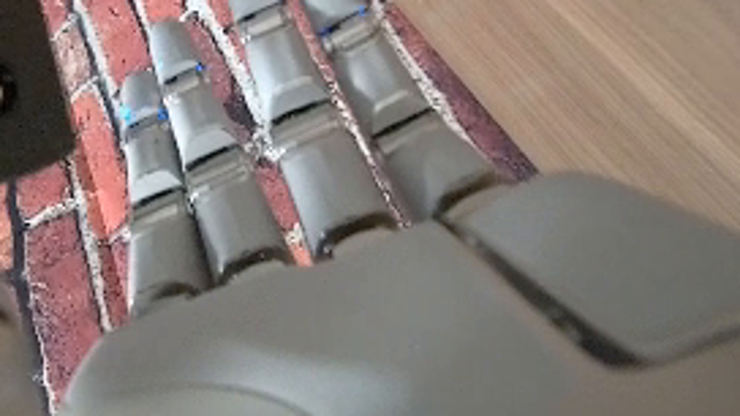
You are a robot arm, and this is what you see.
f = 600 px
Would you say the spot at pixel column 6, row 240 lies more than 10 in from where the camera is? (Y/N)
Y
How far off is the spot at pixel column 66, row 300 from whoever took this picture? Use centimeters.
52.2 cm
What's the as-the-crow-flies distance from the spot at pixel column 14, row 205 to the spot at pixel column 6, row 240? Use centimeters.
3.9 cm
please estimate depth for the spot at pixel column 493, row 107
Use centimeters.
49.3 cm
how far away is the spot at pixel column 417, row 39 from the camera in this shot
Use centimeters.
54.1 cm
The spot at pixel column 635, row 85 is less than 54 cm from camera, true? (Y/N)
Y
